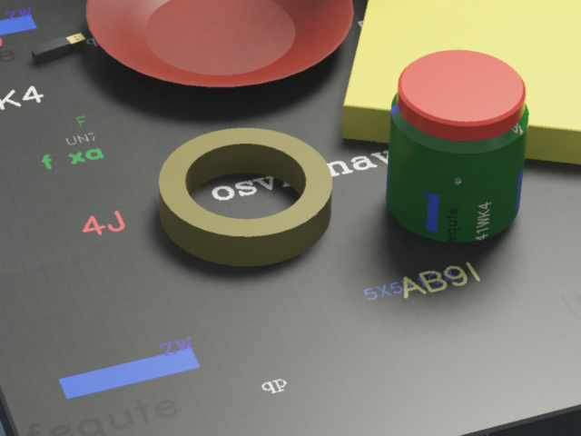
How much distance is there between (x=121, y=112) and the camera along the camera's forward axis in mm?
1419

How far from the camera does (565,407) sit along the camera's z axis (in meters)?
1.210

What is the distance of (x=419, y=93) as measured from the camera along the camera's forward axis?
1279 mm

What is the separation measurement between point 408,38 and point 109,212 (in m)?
0.251

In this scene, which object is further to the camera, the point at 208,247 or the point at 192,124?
the point at 192,124

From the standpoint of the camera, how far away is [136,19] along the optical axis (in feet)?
4.892

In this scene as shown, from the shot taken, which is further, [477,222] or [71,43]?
[71,43]

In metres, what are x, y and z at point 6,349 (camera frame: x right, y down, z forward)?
(-0.166, 0.077, 1.240)

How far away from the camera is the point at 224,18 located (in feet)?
4.918

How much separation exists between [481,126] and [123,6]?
343 mm

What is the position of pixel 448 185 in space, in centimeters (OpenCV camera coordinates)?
(9.6, -2.0, 128.3)

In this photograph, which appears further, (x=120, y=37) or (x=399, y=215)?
(x=120, y=37)

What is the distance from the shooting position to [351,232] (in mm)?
1326

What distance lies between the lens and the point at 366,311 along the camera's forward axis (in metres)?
1.270

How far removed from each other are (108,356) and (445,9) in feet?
1.274

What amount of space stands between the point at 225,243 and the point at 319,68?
0.217 meters

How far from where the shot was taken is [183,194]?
1314 millimetres
